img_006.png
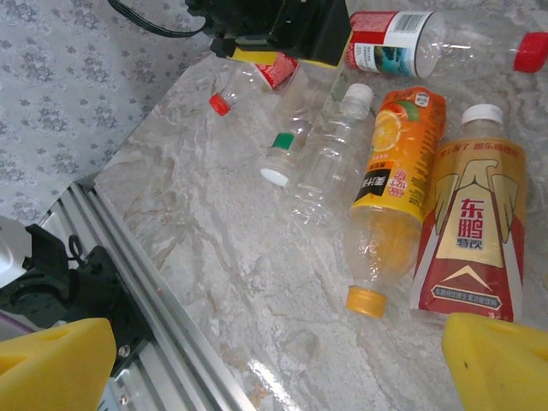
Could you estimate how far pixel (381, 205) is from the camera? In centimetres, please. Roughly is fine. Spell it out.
Twenty-six centimetres

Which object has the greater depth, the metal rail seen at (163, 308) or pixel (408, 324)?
The metal rail seen at (163, 308)

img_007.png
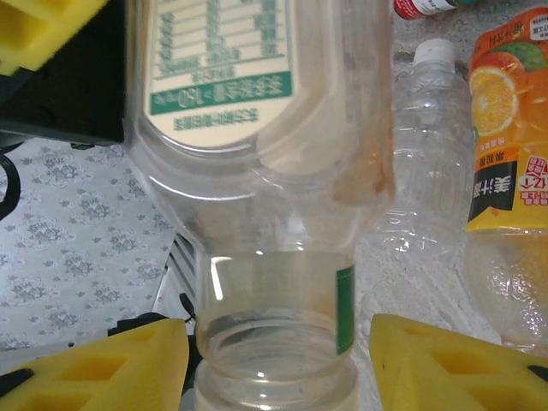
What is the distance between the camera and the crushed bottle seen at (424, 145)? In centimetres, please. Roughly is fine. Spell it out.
Twenty-eight centimetres

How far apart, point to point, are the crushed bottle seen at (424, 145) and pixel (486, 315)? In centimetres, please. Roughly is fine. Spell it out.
Fifteen centimetres

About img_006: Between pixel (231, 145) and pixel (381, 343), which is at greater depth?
Pixel (231, 145)

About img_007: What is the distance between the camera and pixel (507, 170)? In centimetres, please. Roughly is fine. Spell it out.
Seventeen centimetres

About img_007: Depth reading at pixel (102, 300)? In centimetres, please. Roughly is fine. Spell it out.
Sixty-six centimetres

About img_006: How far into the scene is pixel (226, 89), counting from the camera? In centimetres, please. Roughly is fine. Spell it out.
Fifty-two centimetres

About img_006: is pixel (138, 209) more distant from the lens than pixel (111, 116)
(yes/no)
No

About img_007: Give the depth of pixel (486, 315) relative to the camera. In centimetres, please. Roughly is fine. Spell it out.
Eighteen centimetres

